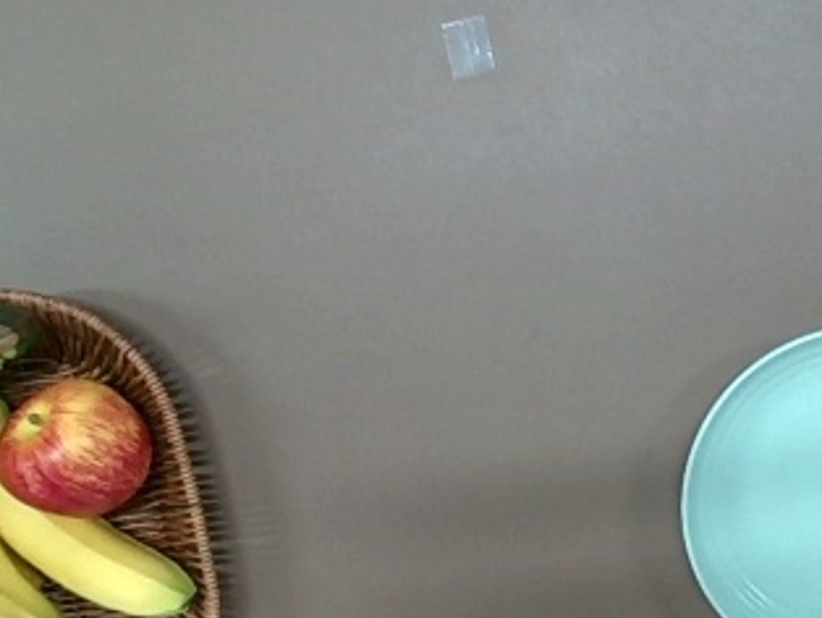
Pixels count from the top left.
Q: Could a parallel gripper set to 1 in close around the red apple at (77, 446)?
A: nope
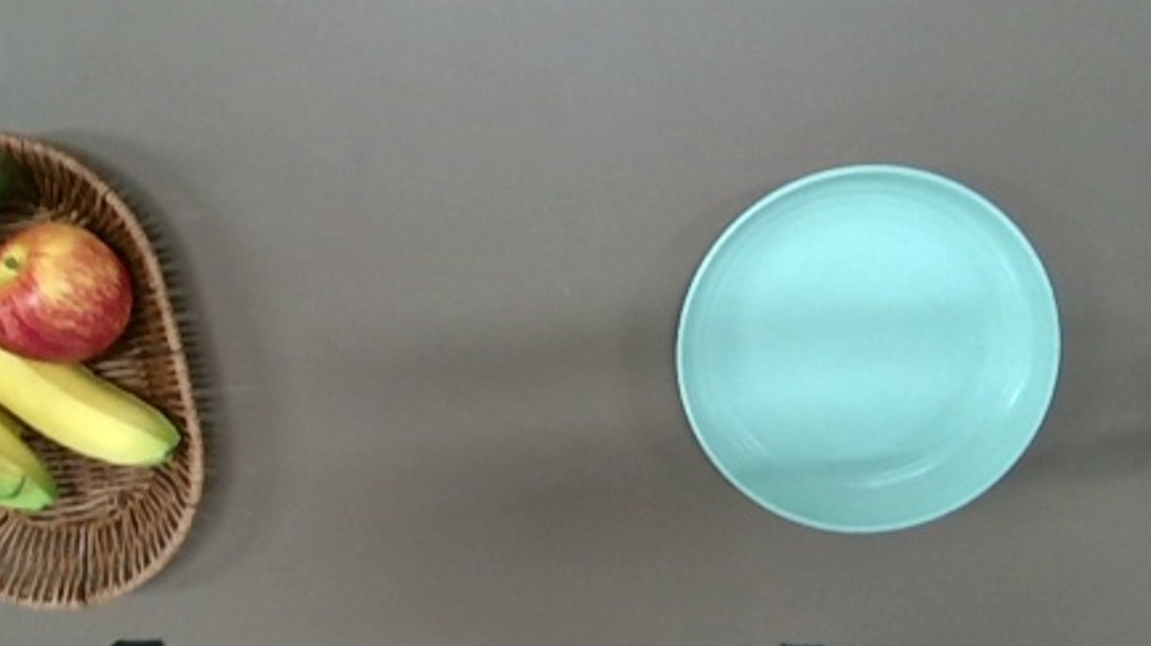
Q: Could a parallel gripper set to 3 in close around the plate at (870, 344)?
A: nope
